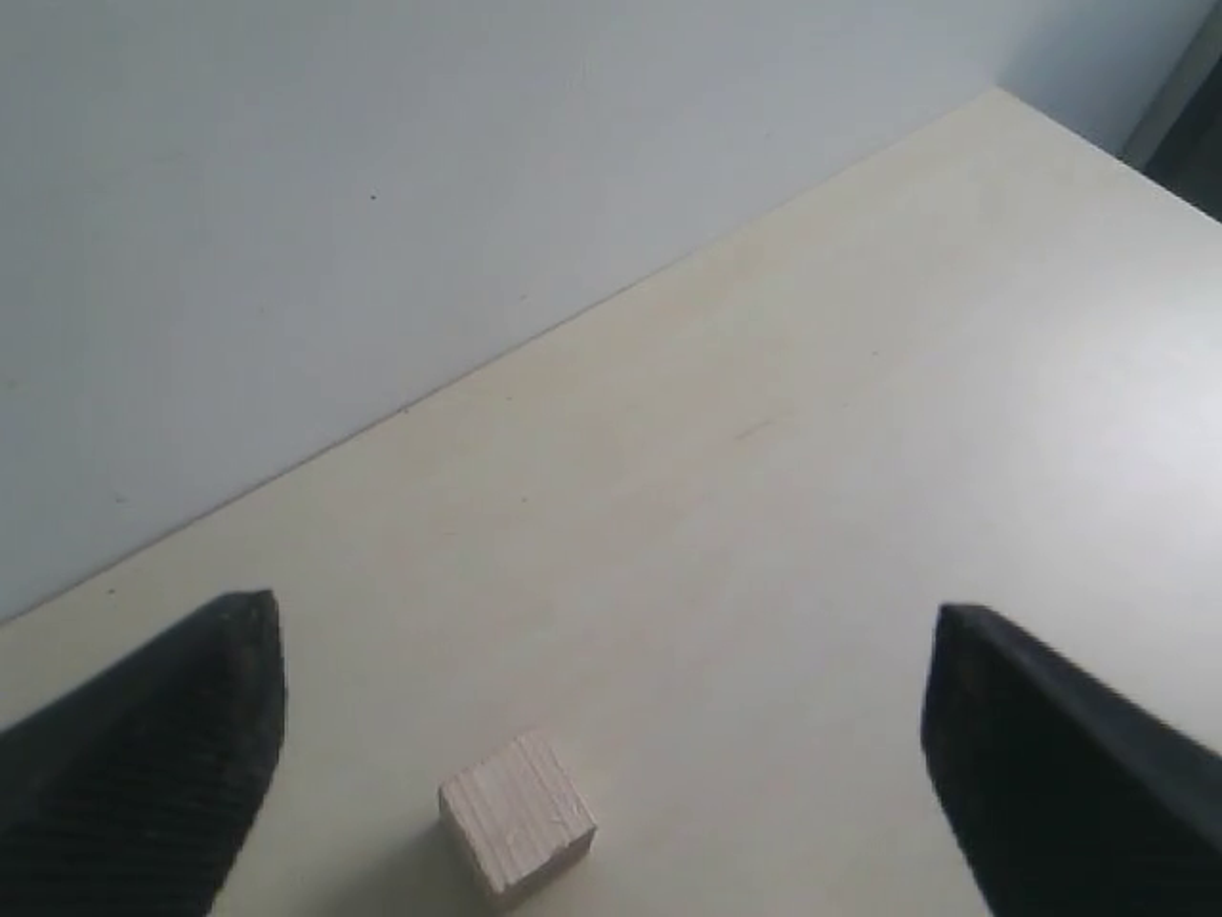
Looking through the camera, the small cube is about 388 mm away.
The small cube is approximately 51 mm in width.
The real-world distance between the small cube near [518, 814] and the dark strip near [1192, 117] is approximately 1264 mm.
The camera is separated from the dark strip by 1215 mm.
